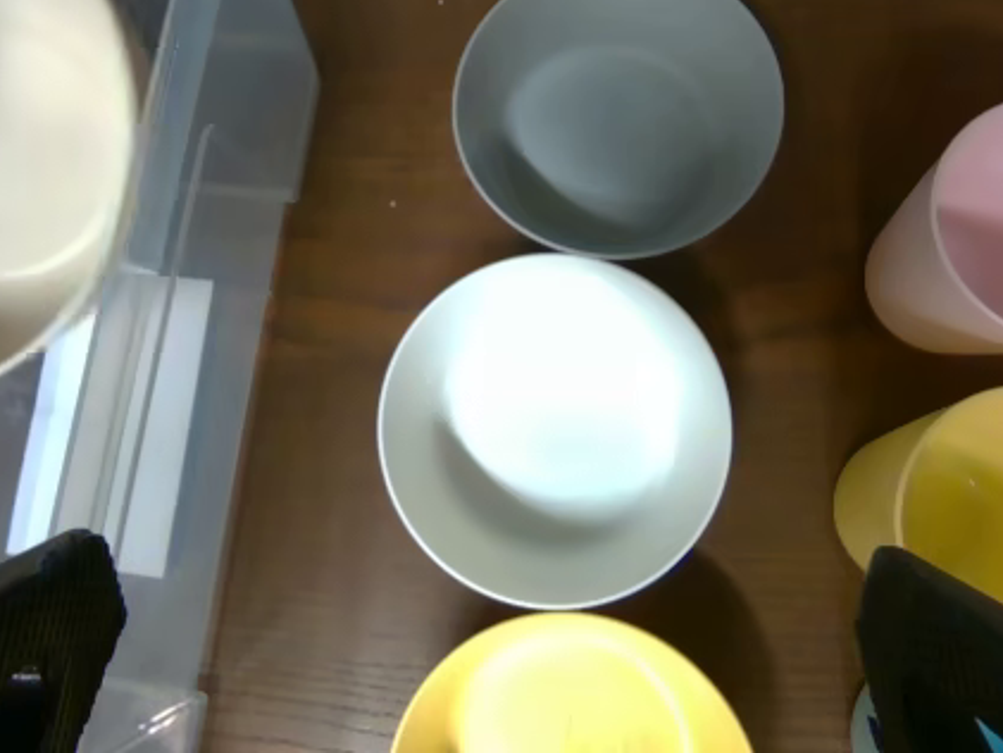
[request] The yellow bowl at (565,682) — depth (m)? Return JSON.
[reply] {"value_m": 0.29}
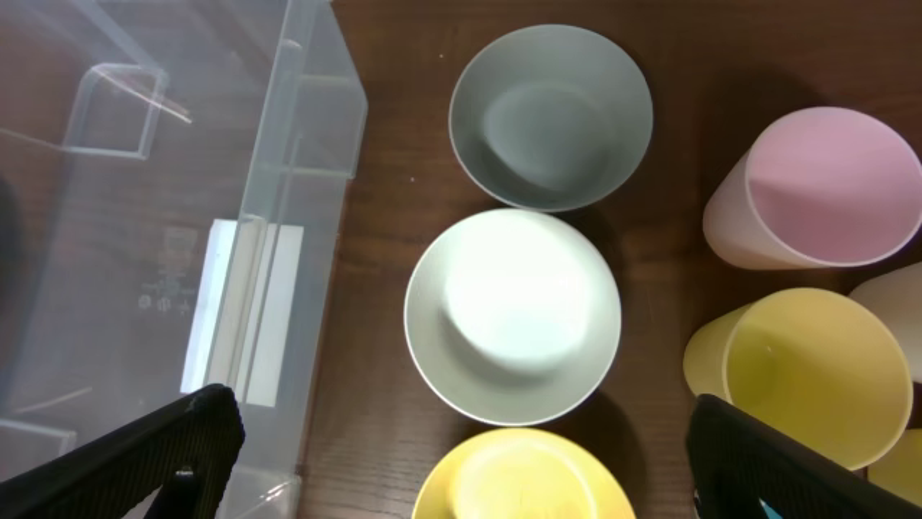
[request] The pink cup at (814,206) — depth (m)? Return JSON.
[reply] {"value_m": 0.27}
